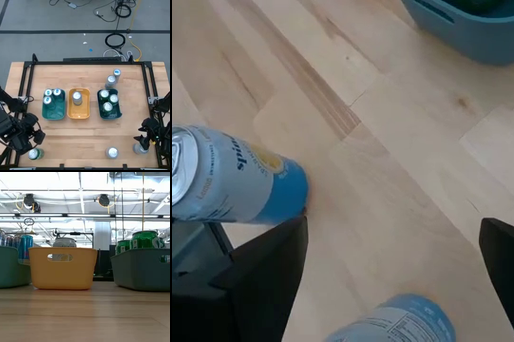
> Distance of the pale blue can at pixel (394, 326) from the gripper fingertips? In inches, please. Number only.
2.9
